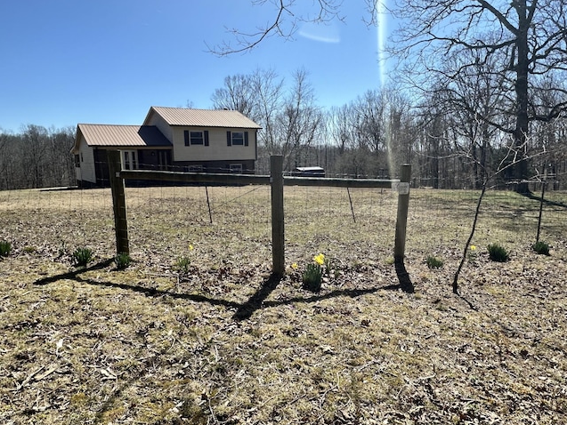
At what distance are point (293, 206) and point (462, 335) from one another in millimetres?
10457

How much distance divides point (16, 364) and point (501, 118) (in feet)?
75.2

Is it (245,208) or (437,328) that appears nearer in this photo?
(437,328)

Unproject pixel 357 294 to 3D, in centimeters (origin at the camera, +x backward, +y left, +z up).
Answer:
(-435, -94, -105)

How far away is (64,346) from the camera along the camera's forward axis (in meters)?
2.98

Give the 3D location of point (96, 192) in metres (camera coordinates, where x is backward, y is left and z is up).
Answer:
(-18.25, 10.00, 1.07)

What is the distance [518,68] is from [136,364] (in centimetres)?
2158

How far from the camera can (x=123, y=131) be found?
25.3 metres

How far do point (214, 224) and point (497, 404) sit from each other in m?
7.64

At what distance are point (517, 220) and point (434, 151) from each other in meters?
27.1

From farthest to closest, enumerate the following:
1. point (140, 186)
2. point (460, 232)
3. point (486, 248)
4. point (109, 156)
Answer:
point (140, 186) > point (460, 232) > point (486, 248) > point (109, 156)

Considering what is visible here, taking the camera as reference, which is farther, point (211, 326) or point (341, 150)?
point (341, 150)

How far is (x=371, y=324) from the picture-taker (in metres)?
3.56

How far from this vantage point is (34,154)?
4072 centimetres

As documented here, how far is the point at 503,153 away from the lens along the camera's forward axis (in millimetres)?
14075

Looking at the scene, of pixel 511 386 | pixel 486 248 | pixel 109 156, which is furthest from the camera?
pixel 486 248

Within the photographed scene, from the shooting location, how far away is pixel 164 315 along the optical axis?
360 cm

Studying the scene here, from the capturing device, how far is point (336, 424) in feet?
7.42

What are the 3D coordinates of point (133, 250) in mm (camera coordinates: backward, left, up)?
(-6077, 2666, -673)

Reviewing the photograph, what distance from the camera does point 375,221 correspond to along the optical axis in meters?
10.3

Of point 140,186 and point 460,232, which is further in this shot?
point 140,186

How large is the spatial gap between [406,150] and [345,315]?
33.1 metres

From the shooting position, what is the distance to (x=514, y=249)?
6.97 metres
